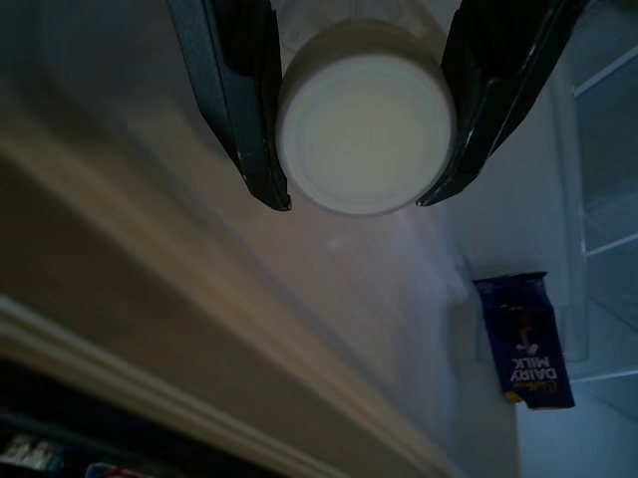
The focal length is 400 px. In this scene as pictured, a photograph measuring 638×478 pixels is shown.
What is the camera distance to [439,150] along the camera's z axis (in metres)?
0.079

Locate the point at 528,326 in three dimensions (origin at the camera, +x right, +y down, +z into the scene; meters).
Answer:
(0.225, 0.087, 0.423)

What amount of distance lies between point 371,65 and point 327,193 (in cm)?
2.6

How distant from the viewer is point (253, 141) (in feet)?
0.248

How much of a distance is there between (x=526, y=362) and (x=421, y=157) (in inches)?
16.12

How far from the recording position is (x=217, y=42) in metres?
0.063

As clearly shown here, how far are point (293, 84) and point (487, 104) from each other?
3.5cm

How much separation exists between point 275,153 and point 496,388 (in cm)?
43.0

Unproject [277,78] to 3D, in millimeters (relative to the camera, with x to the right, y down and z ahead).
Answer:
(-8, -32, 76)

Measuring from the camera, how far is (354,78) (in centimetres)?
7.1

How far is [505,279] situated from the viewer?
0.415 m

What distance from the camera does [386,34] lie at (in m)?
0.073

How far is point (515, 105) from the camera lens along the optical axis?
2.85 inches

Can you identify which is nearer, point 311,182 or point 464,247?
point 311,182

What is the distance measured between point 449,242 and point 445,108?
0.369 m

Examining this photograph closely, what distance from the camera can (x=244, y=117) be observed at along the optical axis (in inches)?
2.79

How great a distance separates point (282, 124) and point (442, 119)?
3.1cm

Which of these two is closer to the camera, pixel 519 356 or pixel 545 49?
pixel 545 49

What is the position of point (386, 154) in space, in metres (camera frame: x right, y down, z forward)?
(0.013, -0.018, 0.080)

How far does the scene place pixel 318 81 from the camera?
7.1 cm

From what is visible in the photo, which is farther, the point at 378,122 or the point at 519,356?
the point at 519,356
